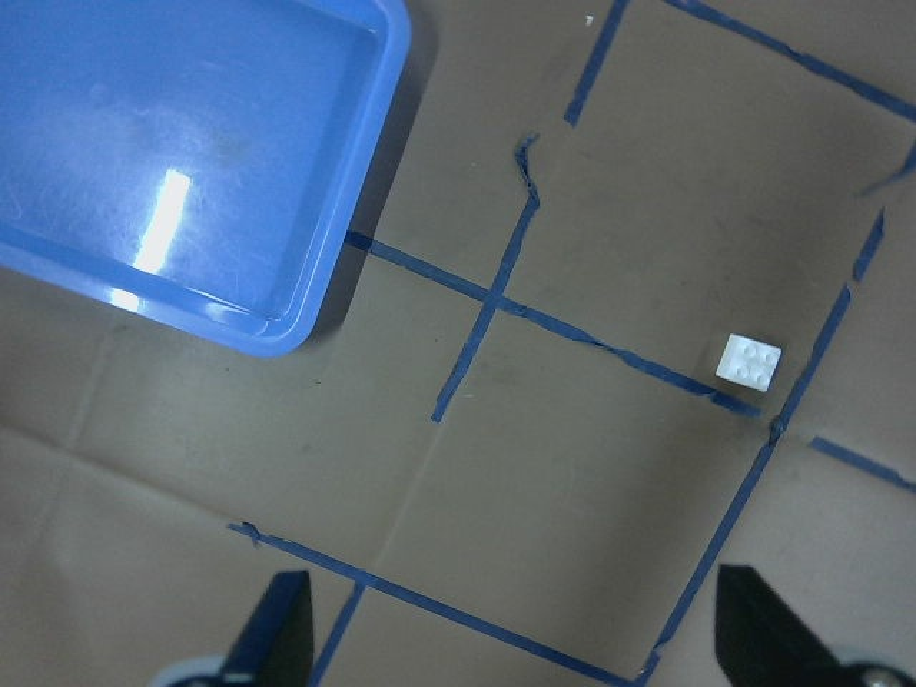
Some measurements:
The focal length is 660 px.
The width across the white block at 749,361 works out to 1.4 in.
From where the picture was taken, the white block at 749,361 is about 18.6 in away.
